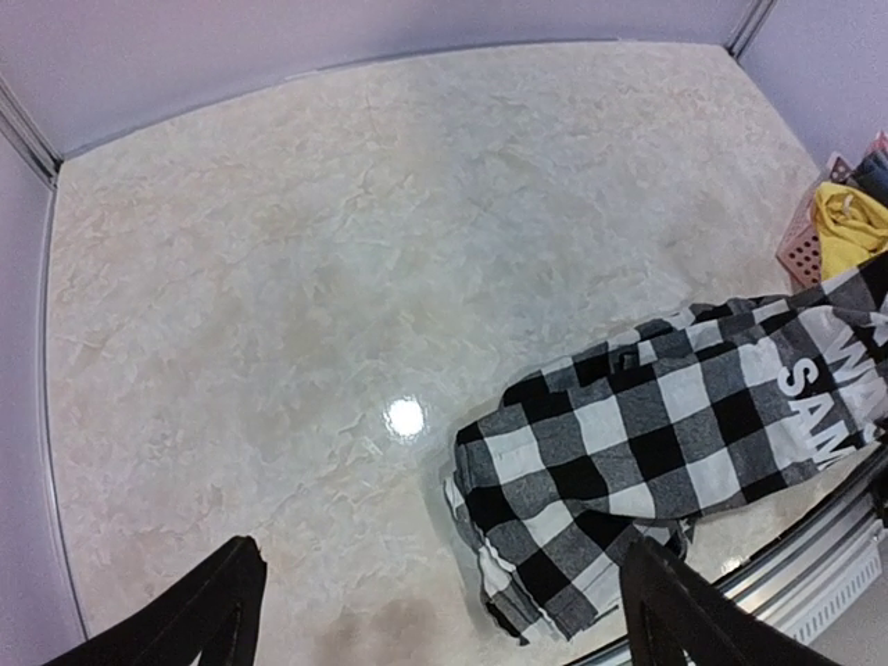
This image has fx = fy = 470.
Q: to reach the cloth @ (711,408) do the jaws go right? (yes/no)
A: Yes
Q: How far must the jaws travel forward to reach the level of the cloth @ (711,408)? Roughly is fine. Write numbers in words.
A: Two hundred five millimetres
